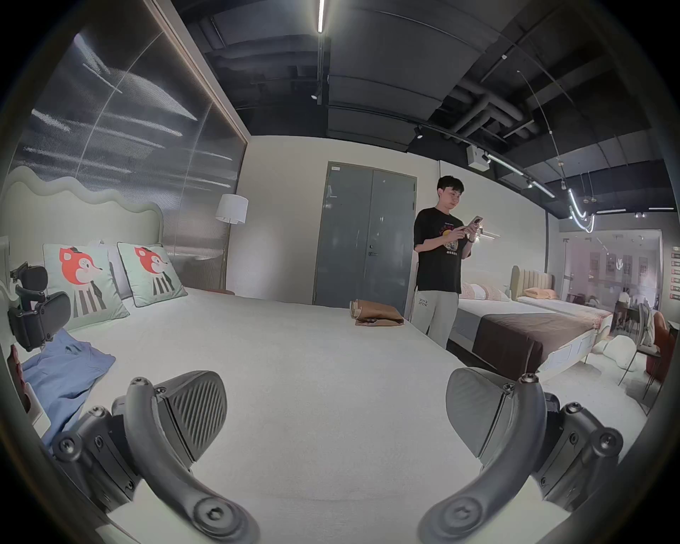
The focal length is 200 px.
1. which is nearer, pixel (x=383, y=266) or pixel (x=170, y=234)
pixel (x=170, y=234)
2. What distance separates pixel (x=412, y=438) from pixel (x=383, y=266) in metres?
2.79
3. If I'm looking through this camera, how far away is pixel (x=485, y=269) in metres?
3.13
